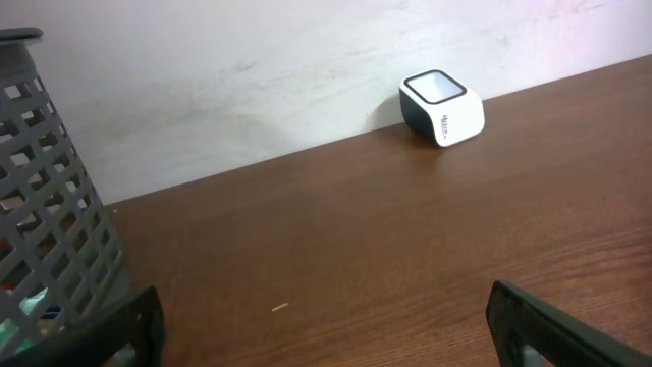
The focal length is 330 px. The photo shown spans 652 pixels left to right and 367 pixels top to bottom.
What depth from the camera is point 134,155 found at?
0.569 meters

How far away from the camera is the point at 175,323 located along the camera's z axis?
32.5cm

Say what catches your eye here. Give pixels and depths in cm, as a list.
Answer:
- basket wall (51, 234): 28.6 cm
- scanner (441, 108): 48.2 cm

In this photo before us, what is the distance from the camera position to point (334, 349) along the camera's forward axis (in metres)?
0.265

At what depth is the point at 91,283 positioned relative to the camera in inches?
12.53

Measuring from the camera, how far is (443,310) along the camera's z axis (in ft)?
0.894

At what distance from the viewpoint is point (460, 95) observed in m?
0.494

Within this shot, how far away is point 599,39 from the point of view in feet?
1.953

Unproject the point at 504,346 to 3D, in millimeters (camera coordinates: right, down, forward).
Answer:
(47, 43, 87)

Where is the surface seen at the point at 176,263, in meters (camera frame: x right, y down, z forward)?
(-0.187, 0.098, 0.408)

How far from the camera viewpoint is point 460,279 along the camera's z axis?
0.294m

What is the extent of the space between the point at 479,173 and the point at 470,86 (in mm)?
251

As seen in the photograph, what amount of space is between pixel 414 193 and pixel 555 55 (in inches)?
16.92

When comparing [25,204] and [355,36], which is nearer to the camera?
[25,204]

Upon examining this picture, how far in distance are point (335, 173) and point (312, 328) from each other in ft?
0.869

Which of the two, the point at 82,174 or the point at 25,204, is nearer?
the point at 25,204

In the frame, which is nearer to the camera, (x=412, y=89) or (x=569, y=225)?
(x=569, y=225)

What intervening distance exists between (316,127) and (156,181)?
0.306 metres
